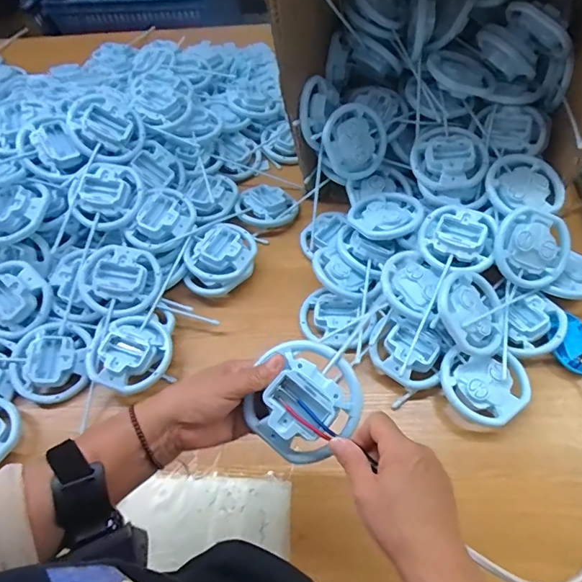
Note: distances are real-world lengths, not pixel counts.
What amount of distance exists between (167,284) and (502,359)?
0.46 metres

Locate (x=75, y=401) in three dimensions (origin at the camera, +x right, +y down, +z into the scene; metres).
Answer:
(-0.285, 0.146, 0.608)

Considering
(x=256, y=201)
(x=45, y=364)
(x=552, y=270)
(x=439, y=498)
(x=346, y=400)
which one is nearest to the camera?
(x=439, y=498)

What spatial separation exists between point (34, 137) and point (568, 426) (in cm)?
79.6

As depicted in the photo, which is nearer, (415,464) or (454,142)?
(415,464)

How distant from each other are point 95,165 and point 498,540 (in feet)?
2.27

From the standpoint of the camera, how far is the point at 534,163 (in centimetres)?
58.6

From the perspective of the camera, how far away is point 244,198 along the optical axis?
723mm

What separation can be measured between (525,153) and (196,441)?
56.2 cm

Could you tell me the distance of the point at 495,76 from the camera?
629mm

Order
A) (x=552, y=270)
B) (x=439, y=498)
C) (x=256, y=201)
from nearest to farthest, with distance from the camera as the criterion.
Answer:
(x=439, y=498)
(x=552, y=270)
(x=256, y=201)

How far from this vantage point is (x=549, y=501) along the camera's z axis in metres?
0.46

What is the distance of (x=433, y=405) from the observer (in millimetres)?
538

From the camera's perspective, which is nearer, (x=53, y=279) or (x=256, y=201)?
(x=53, y=279)

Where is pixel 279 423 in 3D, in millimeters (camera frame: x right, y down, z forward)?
(-9, 113, 381)

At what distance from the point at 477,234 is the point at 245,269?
1.052 ft

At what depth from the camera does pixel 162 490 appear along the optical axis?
0.52 meters

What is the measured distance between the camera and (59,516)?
1.103ft

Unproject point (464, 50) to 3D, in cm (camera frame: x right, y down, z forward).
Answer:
(25.5, -35.5, 62.9)

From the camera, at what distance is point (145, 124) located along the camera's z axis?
70.8 cm

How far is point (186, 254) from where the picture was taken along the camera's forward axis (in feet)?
2.12

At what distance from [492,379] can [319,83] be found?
0.46 meters

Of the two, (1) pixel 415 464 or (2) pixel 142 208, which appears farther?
(2) pixel 142 208
